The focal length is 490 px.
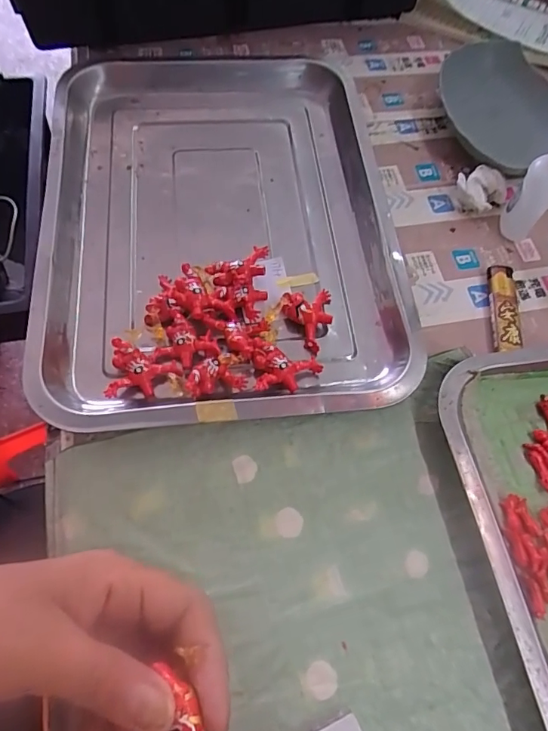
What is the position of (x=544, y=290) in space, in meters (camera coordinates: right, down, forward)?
(0.212, -0.059, 0.384)

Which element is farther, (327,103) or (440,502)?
(327,103)

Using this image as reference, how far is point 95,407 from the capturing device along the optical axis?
31.0 centimetres

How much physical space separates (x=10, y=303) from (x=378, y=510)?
1.556ft

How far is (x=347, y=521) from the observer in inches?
11.79

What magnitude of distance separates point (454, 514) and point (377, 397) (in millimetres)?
86

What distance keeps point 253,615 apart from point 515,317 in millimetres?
270

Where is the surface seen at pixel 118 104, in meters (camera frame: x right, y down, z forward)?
(-0.139, -0.233, 0.439)

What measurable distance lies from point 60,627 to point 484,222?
0.407 m

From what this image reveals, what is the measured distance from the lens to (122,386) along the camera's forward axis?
319mm

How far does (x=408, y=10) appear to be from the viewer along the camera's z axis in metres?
0.528

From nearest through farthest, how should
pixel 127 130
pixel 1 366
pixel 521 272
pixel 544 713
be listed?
pixel 544 713, pixel 521 272, pixel 127 130, pixel 1 366

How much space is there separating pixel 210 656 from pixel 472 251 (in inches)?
13.40

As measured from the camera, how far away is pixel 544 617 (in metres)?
0.280

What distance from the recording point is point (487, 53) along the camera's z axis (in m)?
0.453

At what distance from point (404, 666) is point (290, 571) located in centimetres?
7.8

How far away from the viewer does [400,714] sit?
25.7cm

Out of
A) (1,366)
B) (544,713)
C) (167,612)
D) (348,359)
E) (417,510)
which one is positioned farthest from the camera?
(1,366)

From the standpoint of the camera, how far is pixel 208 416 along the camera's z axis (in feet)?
0.996

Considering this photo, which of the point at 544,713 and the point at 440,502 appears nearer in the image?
the point at 544,713

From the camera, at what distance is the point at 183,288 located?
33.4 centimetres

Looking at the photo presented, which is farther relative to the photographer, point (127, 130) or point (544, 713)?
point (127, 130)

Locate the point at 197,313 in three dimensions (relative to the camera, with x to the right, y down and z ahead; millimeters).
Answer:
(-52, -35, 333)
